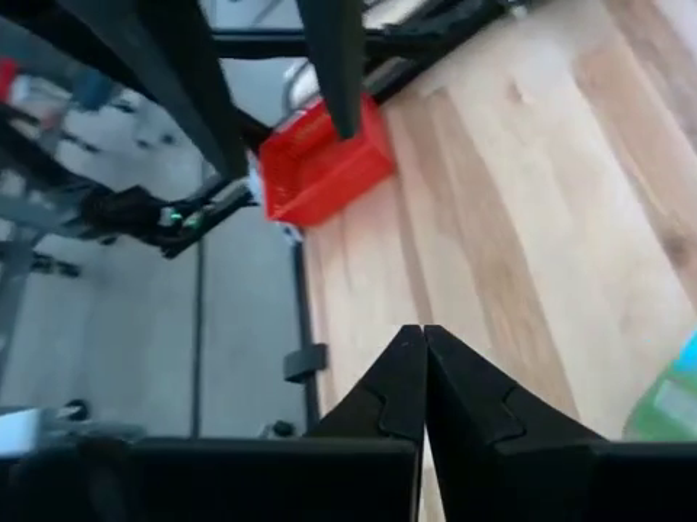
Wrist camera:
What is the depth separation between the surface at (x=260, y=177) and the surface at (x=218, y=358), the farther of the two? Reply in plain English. The front-to-back separation from the surface at (x=260, y=177) back to the surface at (x=218, y=358) is 154.1cm.
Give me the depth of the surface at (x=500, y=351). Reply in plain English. The depth of the surface at (x=500, y=351) is 35.1cm.
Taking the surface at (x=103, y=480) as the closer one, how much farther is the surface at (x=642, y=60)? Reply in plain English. Seen from the camera, the surface at (x=642, y=60) lies further off than the surface at (x=103, y=480) by about 30.6cm.
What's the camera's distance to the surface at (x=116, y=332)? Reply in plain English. The range from the camera to the surface at (x=116, y=332) is 282.8cm.
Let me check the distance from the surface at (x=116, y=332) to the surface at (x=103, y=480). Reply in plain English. The straight-line distance between the surface at (x=116, y=332) and the surface at (x=103, y=480) is 311.6cm.
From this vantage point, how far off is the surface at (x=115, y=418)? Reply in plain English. The surface at (x=115, y=418) lies at roughly 253.0cm from the camera.
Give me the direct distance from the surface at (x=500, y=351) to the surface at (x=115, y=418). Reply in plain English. A string stretched from the surface at (x=500, y=351) to the surface at (x=115, y=418) would measure 266.0cm.
